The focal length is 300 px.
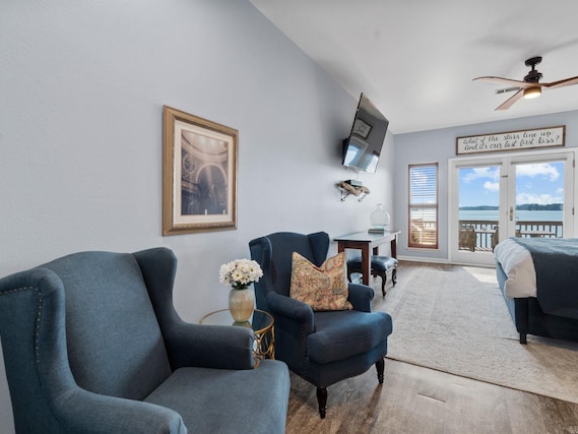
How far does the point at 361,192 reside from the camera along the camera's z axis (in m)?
4.16

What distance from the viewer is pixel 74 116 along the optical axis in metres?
1.22

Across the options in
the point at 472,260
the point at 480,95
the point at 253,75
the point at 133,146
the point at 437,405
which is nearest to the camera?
the point at 133,146

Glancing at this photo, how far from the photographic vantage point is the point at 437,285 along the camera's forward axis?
4.39 m

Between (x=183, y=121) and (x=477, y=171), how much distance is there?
5.75 meters

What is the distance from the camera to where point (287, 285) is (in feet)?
7.04

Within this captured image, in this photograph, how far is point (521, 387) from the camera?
77.0 inches

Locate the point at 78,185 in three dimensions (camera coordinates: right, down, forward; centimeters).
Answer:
(-89, -13, 124)

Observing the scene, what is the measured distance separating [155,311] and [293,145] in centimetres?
198

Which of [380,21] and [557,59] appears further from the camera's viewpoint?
[557,59]

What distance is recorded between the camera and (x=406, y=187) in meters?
6.27

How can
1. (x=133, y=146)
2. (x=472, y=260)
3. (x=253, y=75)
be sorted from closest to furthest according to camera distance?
1. (x=133, y=146)
2. (x=253, y=75)
3. (x=472, y=260)

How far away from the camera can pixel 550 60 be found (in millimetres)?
3214

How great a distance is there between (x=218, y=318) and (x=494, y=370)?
2014mm

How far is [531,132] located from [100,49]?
20.8ft

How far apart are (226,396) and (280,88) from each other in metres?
2.42

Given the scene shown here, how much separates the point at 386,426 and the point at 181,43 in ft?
8.00

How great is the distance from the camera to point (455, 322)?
302 centimetres

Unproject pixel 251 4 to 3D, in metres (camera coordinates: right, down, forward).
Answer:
(-0.29, -1.64, 2.29)

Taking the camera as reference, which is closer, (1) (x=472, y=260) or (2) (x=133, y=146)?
(2) (x=133, y=146)

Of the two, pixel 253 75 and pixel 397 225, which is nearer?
pixel 253 75

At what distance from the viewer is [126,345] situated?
1104 millimetres

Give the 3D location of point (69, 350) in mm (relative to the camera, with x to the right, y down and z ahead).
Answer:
(-702, 425, 937)
